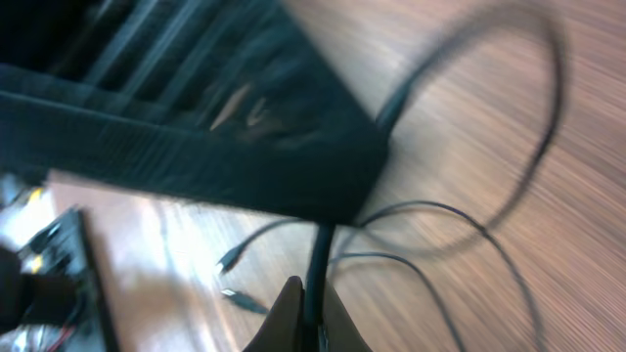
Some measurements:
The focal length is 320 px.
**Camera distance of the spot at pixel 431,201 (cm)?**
Approx. 32.0 cm.

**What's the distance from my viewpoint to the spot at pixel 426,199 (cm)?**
Approx. 32.3 cm.

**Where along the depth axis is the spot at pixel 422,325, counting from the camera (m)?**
Approx. 0.281 m.

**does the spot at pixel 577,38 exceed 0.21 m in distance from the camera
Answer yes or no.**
Yes.

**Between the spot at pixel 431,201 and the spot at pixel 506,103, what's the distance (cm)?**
Approx. 13.6 cm.

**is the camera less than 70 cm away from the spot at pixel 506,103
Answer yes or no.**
Yes.

